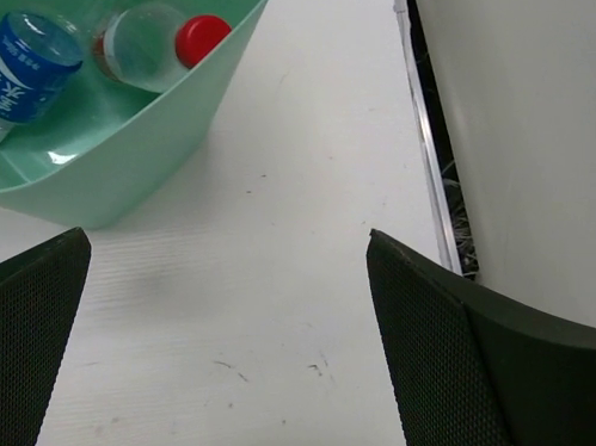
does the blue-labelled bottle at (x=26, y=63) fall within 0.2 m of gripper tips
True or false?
False.

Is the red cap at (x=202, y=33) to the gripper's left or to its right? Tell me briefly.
Horizontally, the red cap at (x=202, y=33) is offset from the gripper to the left.

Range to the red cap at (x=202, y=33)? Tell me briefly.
The red cap at (x=202, y=33) has a depth from the camera of 0.252 m.

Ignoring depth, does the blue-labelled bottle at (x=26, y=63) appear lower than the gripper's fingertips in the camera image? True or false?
False.

